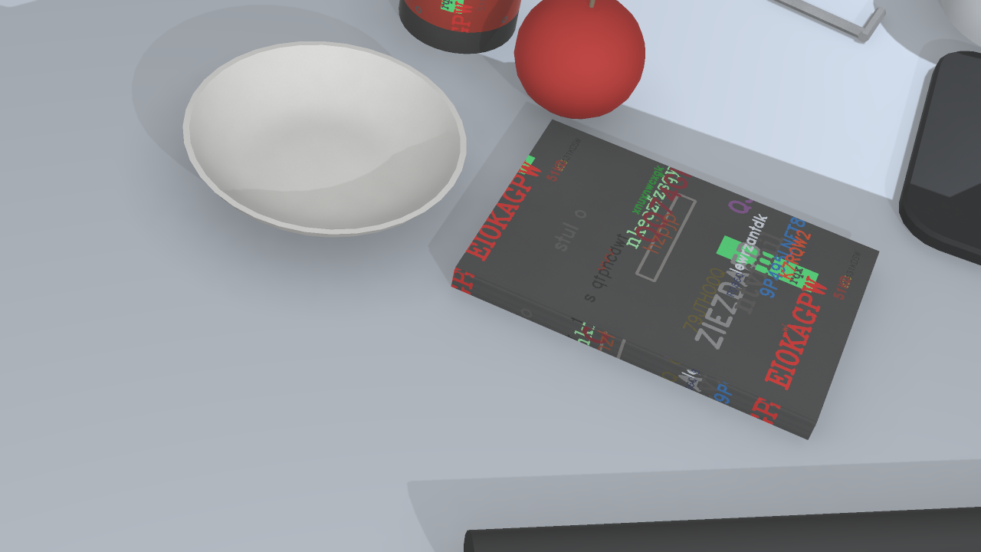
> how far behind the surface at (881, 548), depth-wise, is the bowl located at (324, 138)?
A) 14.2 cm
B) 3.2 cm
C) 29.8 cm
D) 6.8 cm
A
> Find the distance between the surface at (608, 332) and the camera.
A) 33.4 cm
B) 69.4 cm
B
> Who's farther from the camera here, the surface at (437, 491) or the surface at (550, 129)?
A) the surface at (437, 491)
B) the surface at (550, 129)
B
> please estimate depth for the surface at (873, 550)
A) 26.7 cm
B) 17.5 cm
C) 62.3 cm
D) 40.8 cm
C
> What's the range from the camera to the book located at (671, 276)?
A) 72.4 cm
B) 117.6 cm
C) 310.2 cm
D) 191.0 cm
A
